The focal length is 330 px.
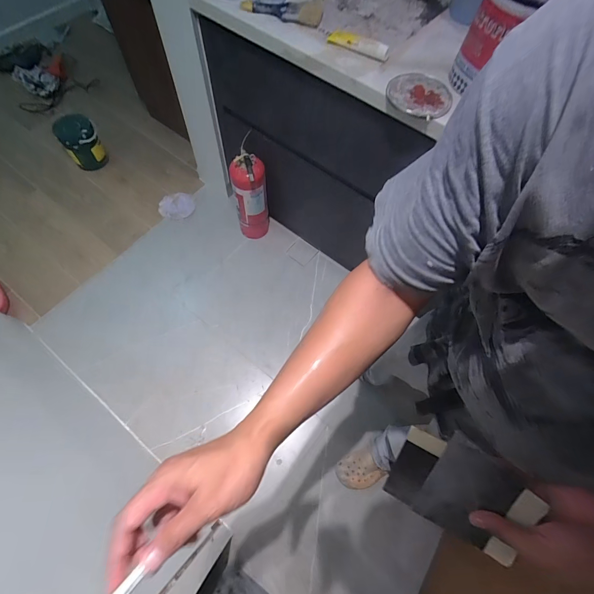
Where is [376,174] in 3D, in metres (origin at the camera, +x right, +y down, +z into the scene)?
(0.224, -0.343, 0.931)

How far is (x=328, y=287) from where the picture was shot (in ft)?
5.000

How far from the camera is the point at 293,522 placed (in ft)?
3.830

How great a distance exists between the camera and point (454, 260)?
306 millimetres

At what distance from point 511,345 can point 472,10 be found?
1004 millimetres

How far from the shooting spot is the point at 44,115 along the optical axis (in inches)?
85.71

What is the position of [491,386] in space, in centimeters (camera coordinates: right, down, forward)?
(22.1, 10.2, 37.8)

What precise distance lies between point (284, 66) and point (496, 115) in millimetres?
990

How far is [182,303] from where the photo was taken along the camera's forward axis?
4.930 feet

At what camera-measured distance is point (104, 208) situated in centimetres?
176.7

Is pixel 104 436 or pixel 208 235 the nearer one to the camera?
pixel 104 436

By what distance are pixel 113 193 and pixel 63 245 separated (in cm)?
41.9

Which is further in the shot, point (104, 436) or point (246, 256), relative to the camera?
point (246, 256)

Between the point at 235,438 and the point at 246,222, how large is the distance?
1.341m

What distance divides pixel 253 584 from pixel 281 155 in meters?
1.546

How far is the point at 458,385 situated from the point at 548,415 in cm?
15.9

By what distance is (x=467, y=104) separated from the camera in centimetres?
25.1

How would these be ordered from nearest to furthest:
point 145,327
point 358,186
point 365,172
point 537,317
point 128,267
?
point 537,317 → point 365,172 → point 358,186 → point 145,327 → point 128,267

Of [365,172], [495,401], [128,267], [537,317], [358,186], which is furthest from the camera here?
[128,267]

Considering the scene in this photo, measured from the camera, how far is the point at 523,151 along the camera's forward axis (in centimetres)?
21.5

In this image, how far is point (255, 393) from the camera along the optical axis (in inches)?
52.25

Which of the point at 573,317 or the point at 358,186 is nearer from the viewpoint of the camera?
the point at 573,317

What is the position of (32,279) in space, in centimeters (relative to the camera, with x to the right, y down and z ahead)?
(-141.9, -9.4, 178.4)
